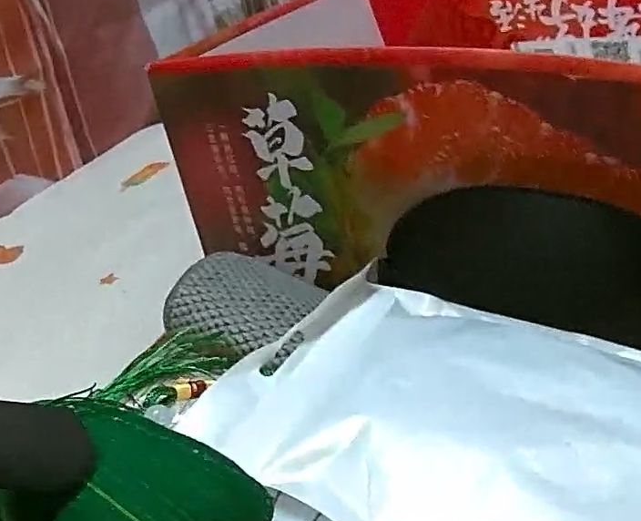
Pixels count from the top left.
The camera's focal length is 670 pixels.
* **the spot at pixel (x=277, y=343) or the spot at pixel (x=326, y=40) in front:** the spot at pixel (x=277, y=343)
* **the spot at pixel (x=404, y=358) camera distance:** 0.215 meters
* **direct distance the spot at pixel (x=499, y=472)–the spot at pixel (x=188, y=143):** 0.193 meters
